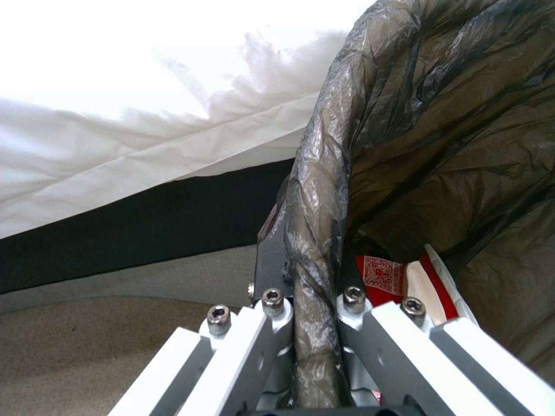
Query: How far from the spot at pixel (132, 75) is the spot at pixel (87, 112)? Give it in centimetres. No need to be exact.
Result: The spot at pixel (87, 112) and the spot at pixel (132, 75) sit about 6 cm from each other.
Query: Estimate the distance between the camera and the spot at pixel (348, 276). Give it in centimetres. No need to be exact.
Result: The range from the camera to the spot at pixel (348, 276) is 11 cm.
Query: In this picture, how far from the camera is the spot at pixel (87, 112)? Give it in centimetres. No need to be exact.
Result: The z-distance from the camera to the spot at pixel (87, 112) is 28 cm.
Query: Distance between the spot at pixel (348, 276) and the spot at pixel (515, 131) please
Give it in centimetres. No need to be exact.
Result: Between the spot at pixel (348, 276) and the spot at pixel (515, 131), the distance is 16 cm.
